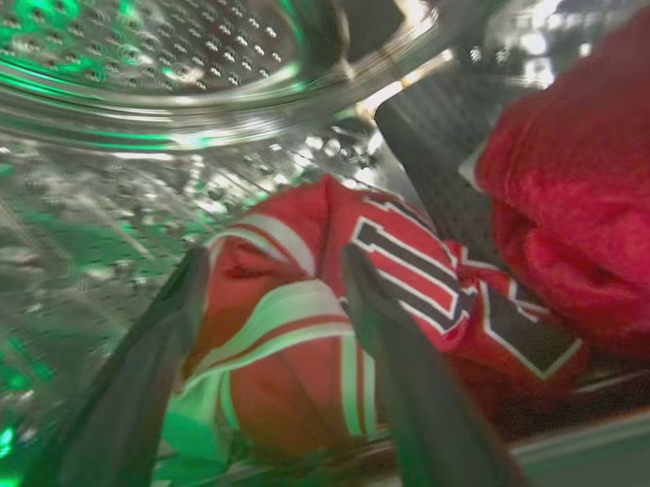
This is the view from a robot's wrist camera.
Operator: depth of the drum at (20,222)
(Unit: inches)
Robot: 7.0
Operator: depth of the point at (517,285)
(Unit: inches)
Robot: 6.4
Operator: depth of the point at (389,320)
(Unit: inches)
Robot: 3.1
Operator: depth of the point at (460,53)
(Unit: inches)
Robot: 10.8
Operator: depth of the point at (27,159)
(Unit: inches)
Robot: 7.6
